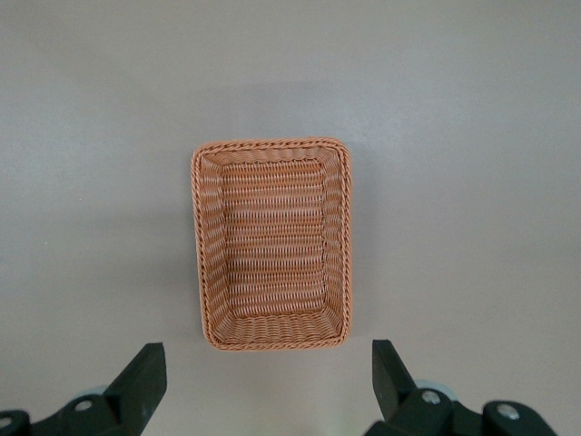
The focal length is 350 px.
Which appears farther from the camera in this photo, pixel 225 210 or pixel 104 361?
pixel 104 361

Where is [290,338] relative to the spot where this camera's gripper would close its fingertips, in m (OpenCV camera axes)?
(0.008, 0.144, 0.438)

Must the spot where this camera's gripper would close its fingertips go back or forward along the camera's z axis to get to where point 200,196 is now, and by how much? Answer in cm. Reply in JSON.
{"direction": "forward", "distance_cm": 39.0}

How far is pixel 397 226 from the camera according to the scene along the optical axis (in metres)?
0.61

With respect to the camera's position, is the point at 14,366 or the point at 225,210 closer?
the point at 225,210

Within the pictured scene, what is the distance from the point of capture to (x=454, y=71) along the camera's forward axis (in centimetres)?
56.9

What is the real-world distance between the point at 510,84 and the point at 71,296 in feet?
2.77

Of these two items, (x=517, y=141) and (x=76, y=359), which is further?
(x=76, y=359)

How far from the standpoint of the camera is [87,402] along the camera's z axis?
104mm

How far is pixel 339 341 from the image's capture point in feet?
1.95

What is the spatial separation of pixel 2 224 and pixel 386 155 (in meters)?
0.68

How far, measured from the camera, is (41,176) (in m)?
0.60

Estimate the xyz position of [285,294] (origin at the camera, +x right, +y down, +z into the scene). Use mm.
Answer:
(-13, 136, 633)

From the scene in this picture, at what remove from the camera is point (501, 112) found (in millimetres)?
578

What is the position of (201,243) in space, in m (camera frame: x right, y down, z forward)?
(-0.146, 0.039, 0.561)

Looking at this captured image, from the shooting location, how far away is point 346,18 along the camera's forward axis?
0.56 metres

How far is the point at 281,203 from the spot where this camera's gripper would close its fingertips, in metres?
0.45

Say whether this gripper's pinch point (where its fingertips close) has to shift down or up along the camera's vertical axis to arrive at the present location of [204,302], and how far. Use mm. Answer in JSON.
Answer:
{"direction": "down", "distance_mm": 78}

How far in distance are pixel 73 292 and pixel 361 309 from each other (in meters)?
0.52

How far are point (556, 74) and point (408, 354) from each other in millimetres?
536

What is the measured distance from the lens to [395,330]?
639 mm

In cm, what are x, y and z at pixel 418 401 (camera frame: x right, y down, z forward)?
(3.7, 5.4, 10.4)

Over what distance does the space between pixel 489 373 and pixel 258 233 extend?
0.50 meters

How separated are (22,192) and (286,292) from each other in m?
0.49

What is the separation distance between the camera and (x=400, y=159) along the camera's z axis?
59.2 centimetres
